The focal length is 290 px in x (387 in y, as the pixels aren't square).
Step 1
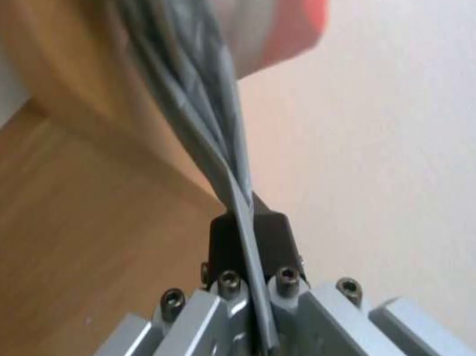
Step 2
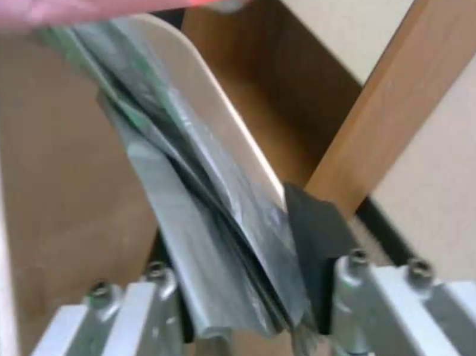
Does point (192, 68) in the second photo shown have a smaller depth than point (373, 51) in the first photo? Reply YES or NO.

YES

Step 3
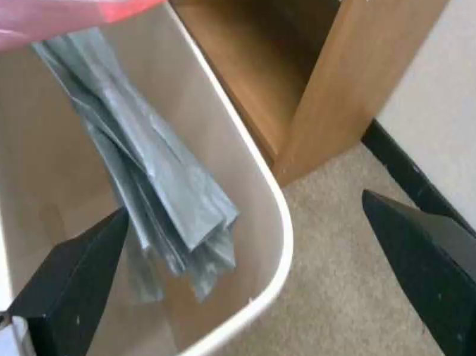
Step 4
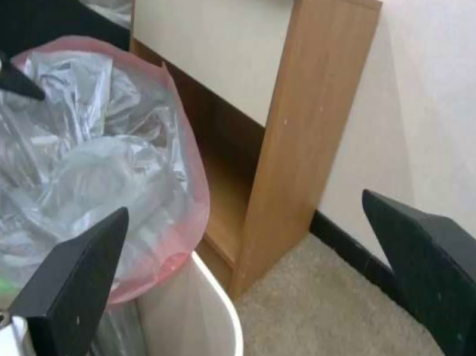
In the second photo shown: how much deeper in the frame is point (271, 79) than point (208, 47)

122 mm

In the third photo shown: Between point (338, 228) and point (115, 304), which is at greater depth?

point (338, 228)

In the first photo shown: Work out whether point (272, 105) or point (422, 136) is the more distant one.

point (272, 105)

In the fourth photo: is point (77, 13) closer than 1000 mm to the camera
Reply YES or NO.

YES

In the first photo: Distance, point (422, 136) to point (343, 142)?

88 mm

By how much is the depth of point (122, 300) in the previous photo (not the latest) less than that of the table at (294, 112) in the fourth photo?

69 mm

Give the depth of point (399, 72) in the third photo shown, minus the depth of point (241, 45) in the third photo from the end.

-123 mm

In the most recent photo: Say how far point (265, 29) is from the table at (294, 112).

110 mm

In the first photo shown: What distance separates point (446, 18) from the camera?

373 mm

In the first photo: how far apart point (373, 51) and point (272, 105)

141 mm

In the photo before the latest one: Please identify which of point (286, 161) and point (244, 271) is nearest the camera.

point (244, 271)

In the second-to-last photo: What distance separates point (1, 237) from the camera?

107 mm

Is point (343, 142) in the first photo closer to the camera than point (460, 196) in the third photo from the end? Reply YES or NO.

YES

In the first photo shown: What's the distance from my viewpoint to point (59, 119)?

104 mm

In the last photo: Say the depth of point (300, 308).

613 mm

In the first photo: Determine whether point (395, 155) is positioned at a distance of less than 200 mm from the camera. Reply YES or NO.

NO

